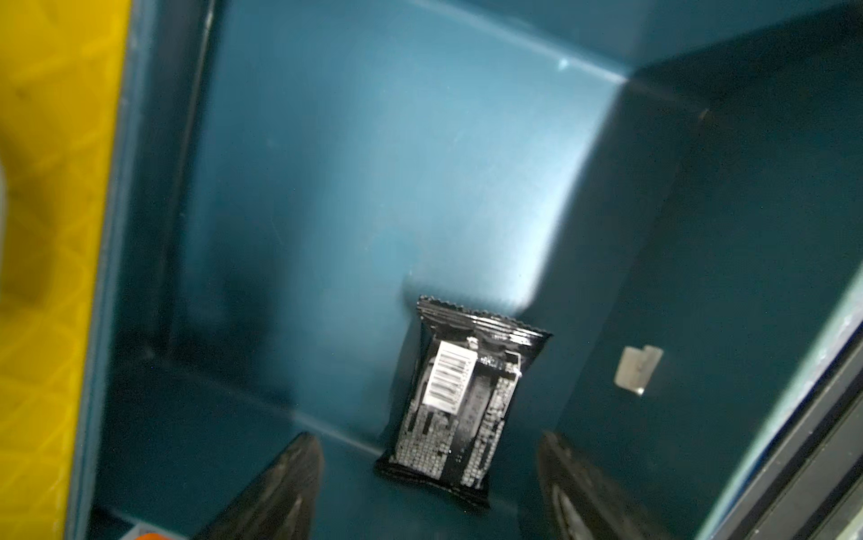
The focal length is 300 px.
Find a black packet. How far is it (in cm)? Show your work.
Position in the image: (483, 347)
Edges: (427, 484), (486, 311)
Span in pixels = sqrt((486 - 427)**2 + (484 - 311)**2) = 183 px
Actual span ~ 7.7 cm
Depth = focal length * actual span / span in pixels = 300 * 7.7 / 183 = 12.6 cm
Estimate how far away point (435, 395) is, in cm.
12.6
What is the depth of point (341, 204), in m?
0.134
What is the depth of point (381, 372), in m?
0.143
